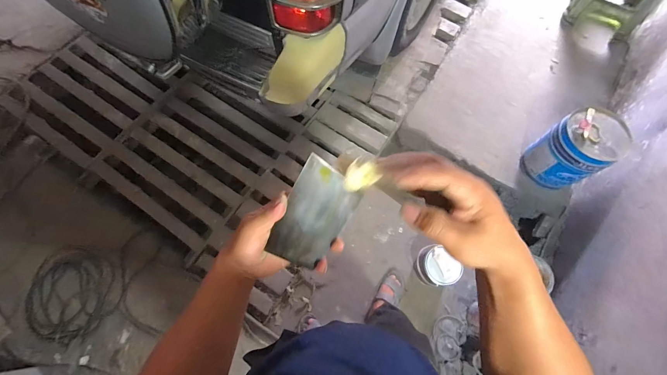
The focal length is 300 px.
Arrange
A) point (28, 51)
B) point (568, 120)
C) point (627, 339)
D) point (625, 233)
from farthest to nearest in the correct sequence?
point (28, 51) > point (568, 120) > point (625, 233) > point (627, 339)

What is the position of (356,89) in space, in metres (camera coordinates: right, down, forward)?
(0.140, -0.605, 1.853)

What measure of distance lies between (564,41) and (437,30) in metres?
0.886

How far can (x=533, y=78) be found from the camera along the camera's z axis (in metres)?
1.935

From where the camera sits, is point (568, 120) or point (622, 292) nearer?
point (622, 292)

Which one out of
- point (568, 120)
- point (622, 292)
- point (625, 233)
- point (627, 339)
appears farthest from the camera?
point (568, 120)

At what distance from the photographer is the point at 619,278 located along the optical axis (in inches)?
41.48

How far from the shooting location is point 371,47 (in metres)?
1.350

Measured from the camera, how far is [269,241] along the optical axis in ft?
1.182

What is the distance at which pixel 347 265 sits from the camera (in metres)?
1.392

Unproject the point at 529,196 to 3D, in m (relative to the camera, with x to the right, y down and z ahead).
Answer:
(1.097, 0.049, 1.675)

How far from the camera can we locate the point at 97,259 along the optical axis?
1.420m

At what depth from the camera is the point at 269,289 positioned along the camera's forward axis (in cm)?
135.9

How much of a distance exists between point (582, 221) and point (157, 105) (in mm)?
2316

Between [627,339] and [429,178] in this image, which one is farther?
[627,339]

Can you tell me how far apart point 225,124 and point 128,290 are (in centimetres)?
104.5

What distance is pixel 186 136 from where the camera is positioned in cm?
171.3

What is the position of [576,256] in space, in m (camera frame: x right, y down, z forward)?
(1.098, 0.312, 1.352)

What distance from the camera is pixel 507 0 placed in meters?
2.213

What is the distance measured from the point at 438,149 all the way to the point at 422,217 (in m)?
1.509

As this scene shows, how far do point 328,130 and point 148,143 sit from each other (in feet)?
3.223

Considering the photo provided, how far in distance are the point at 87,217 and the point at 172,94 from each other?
2.679 feet

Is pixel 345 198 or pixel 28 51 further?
pixel 28 51
